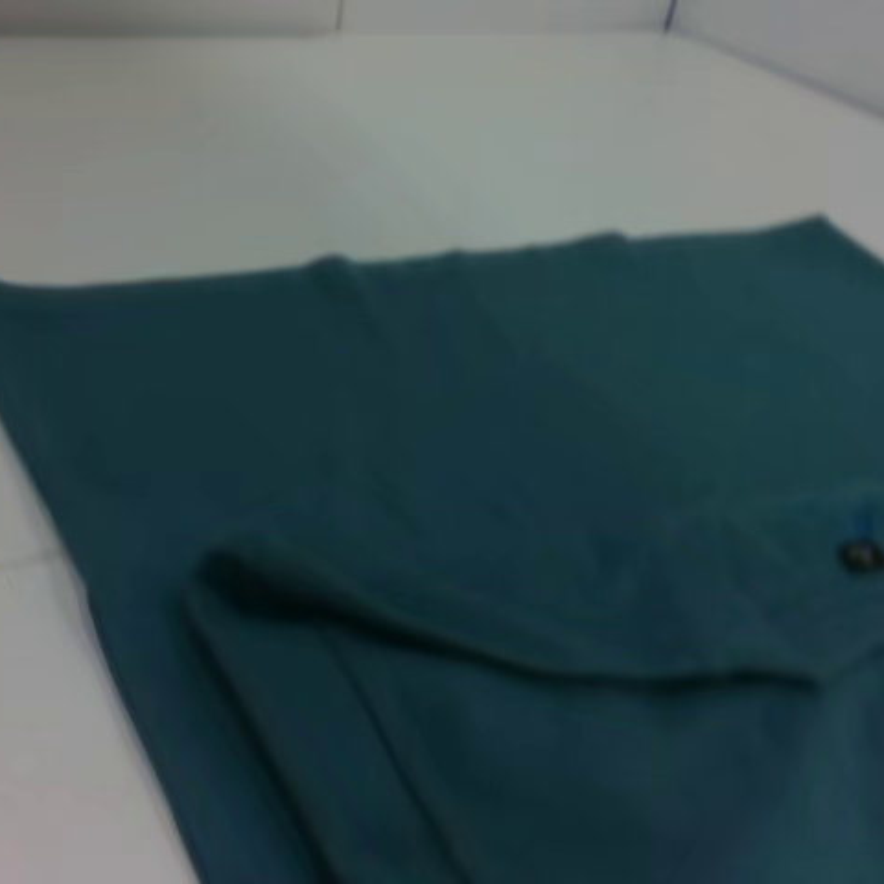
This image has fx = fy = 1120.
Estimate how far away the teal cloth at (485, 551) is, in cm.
40.7
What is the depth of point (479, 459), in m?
0.442
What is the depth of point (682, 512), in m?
0.429
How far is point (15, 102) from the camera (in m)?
0.722
